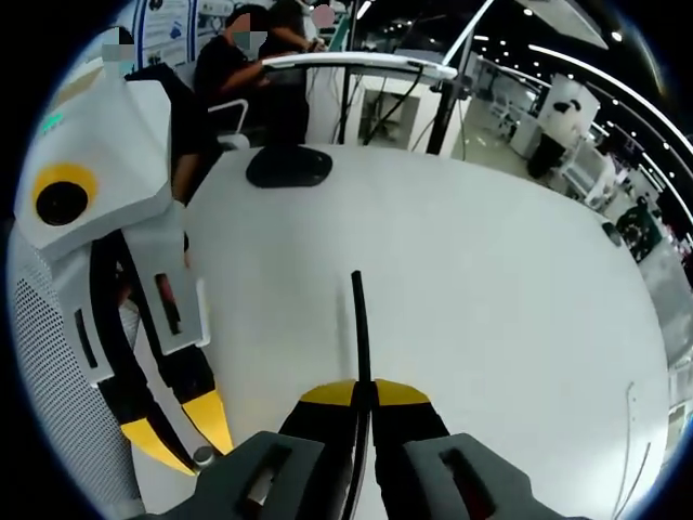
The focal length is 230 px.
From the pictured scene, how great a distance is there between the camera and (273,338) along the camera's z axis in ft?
0.460

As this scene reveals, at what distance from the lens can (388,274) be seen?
0.181 metres

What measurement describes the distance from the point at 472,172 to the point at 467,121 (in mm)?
3963

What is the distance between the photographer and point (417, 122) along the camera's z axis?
55.55 inches

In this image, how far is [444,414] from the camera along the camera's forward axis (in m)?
0.121

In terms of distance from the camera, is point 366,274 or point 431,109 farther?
point 431,109

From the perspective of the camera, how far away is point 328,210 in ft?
0.708

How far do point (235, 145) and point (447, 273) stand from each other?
0.770 m

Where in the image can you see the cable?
[362,337]

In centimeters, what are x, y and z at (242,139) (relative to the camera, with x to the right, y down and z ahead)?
(-39.5, -45.0, 62.3)

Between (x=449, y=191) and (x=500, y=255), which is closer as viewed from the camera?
(x=500, y=255)

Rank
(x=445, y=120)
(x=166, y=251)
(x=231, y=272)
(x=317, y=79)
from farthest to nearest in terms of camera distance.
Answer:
(x=317, y=79)
(x=445, y=120)
(x=231, y=272)
(x=166, y=251)

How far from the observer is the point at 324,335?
146mm

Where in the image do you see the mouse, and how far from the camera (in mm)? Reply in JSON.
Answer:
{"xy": [286, 164], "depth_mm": 216}

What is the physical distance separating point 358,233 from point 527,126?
400.2cm

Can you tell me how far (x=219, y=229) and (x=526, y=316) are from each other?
305 mm

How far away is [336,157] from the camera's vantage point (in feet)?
0.916

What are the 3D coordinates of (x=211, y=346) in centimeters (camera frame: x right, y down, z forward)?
(-10.0, 5.3, 12.9)

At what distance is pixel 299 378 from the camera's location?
12.8cm
